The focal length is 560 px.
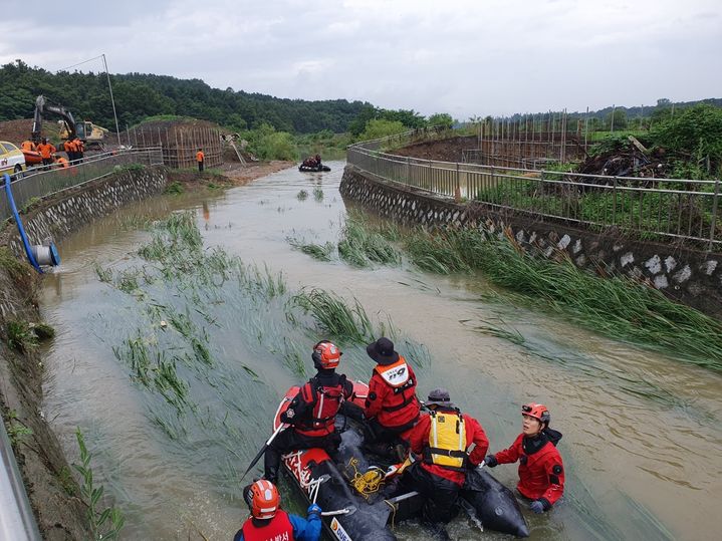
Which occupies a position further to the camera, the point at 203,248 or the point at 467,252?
the point at 203,248

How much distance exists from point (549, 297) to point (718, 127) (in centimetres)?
507

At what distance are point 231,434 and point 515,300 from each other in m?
5.45

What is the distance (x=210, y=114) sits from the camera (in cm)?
7062

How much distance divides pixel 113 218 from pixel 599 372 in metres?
17.6

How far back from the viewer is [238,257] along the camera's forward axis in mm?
12898

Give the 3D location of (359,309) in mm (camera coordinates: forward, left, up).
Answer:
(9148, 16, -642)

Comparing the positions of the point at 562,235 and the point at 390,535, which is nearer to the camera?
the point at 390,535

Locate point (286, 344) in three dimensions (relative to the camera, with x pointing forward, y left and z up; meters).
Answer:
(8.00, 1.06, -1.06)

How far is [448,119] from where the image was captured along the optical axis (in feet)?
145

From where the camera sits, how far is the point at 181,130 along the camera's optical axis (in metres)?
31.4

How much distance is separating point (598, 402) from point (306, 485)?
11.5ft

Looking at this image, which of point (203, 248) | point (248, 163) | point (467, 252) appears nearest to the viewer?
point (467, 252)

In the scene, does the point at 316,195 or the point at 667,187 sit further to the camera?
the point at 316,195

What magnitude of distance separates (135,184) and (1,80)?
125 feet

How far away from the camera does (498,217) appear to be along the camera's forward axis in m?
11.7

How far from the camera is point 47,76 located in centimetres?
5822

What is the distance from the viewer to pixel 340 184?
2861cm

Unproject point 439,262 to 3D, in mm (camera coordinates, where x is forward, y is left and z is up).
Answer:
(11352, -1593, 163)

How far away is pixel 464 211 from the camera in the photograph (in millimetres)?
12898

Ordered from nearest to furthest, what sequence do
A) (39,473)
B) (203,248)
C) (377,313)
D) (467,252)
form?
(39,473) → (377,313) → (467,252) → (203,248)

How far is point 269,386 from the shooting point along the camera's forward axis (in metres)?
6.90

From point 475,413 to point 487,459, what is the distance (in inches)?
53.2
